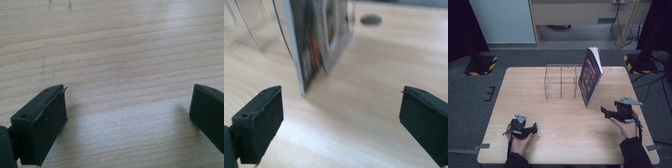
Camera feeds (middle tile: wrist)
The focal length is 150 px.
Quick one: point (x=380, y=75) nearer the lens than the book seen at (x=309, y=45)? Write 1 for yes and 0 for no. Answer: 0
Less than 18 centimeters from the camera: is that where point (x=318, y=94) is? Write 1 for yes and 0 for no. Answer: 0
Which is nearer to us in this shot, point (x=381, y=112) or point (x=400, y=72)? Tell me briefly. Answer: Between point (x=400, y=72) and point (x=381, y=112), the nearer to the camera turns out to be point (x=381, y=112).
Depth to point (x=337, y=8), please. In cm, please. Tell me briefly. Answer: The distance between the lens and point (x=337, y=8) is 21.2 centimeters.
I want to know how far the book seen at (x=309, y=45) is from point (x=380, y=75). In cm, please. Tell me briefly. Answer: Point (x=380, y=75) lies at a distance from the book seen at (x=309, y=45) of about 12.3 centimeters.
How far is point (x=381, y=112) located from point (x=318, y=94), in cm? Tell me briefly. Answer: Straight-line distance, point (x=381, y=112) to point (x=318, y=94): 9.1 centimeters.
